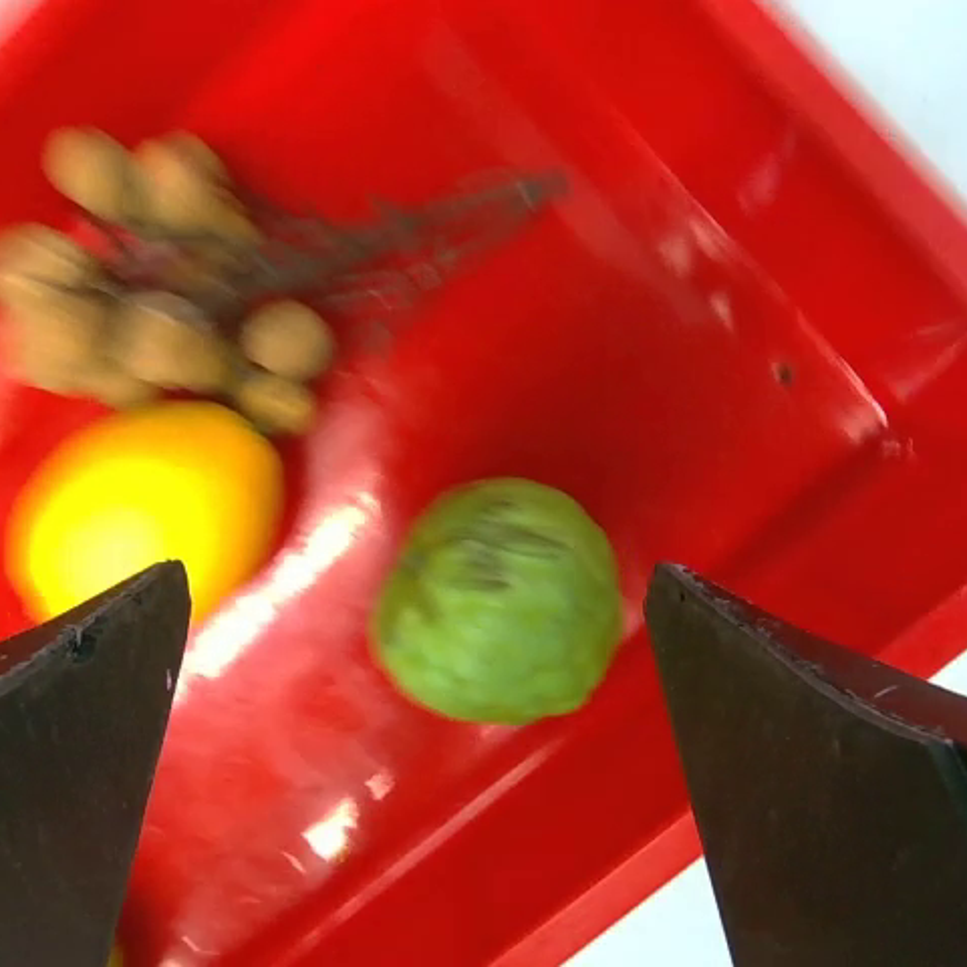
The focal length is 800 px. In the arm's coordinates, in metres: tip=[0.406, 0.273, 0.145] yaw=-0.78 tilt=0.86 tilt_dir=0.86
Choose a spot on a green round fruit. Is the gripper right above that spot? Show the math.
Green round fruit: pixel (500, 605)
Spot straight below the gripper: (433, 530)
Gap right in the image ≈ 0.018 m
Gap up in the image ≈ -0.017 m
Image right, in the arm's axes = (cos(yaw), sin(yaw)) = (cos(-0.78), sin(-0.78)) = (0.711, -0.703)
Image up, in the arm's axes = (-sin(yaw), cos(yaw)) = (0.703, 0.711)
Move = gap right × image right + gap up × image up = 0.018 × (0.711, -0.703) + (-0.017) × (0.703, 0.711) = (0.001, -0.025) m
Target = tip + move = (0.406, 0.273) + (0.001, -0.025) = (0.407, 0.248) m
Length of the move = √(0.001² + (-0.025)²) = 0.025 m
Lined up (within 0.02 m)? 0.025 ≥ 0.02, so no
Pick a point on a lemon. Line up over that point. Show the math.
Lemon: pixel (164, 482)
Spot straight below the gripper: (433, 530)
Gap right in the image ≈ -0.078 m
Gap up in the image ≈ 0.013 m
Image right, in the arm's axes = (cos(yaw), sin(yaw)) = (cos(-0.78), sin(-0.78)) = (0.711, -0.703)
Image up, in the arm's axes = (-sin(yaw), cos(yaw)) = (0.703, 0.711)
Move = gap right × image right + gap up × image up = -0.078 × (0.711, -0.703) + 0.013 × (0.703, 0.711) = (-0.046, 0.064) m
Target = tip + move = (0.406, 0.273) + (-0.046, 0.064) = (0.360, 0.337) m
Length of the move = √((-0.046)² + 0.064²) = 0.079 m
Lined up to begin with (within 0.02 m)? 0.079 ≥ 0.02, so no
